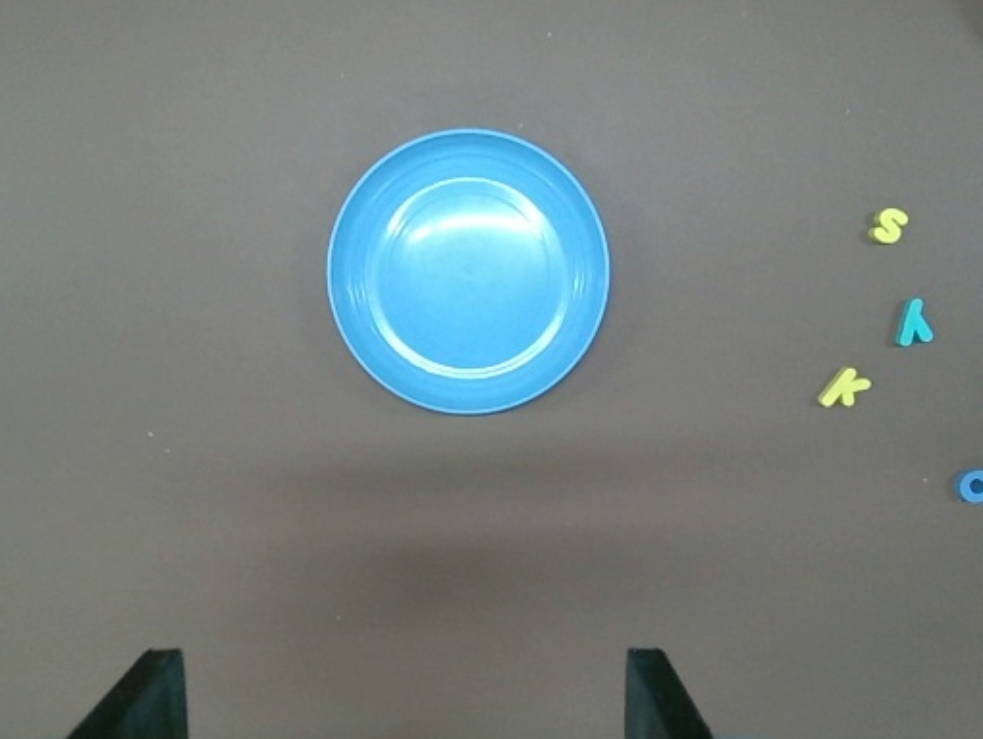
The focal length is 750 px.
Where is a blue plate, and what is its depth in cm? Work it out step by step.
Location: (469, 247)
Endpoints: (468, 130), (468, 413)
Size in pixels = 413 - 130 = 283 px
True size ~ 19.7 cm
Depth = focal length * true size / size in pixels = 750 * 19.7 / 283 = 52.2 cm
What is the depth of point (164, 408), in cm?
56.3
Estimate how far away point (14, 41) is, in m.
0.535
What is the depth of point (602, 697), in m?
0.577
